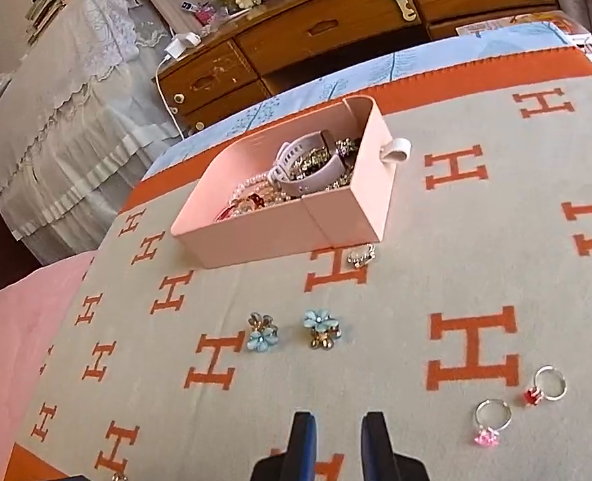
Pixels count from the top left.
* **more distant of point (124,229) / point (437,217):** point (124,229)
* **nearer the camera, point (451,386) or point (120,426):** point (451,386)
* **point (303,217) distance from lens:** 0.273 m
